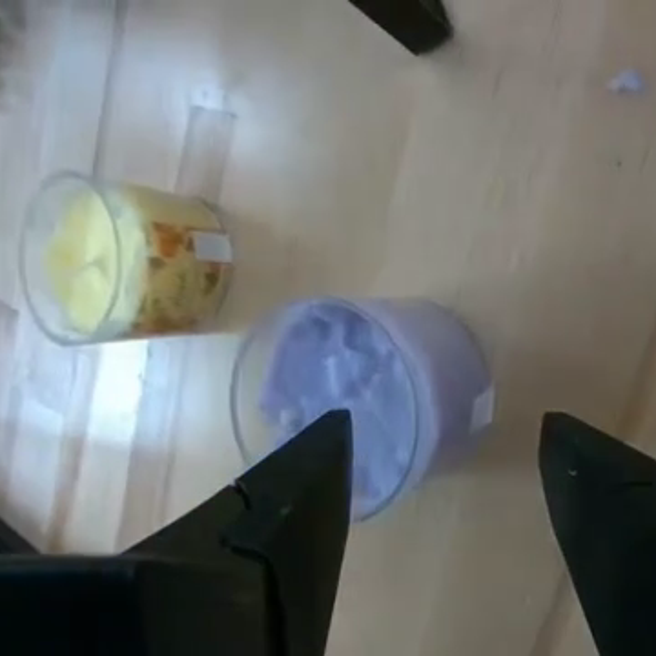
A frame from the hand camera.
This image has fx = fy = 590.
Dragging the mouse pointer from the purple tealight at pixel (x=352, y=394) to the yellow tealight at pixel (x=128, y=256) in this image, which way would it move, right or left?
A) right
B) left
B
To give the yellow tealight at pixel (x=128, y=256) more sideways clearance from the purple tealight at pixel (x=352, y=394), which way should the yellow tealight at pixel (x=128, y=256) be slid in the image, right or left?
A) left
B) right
A
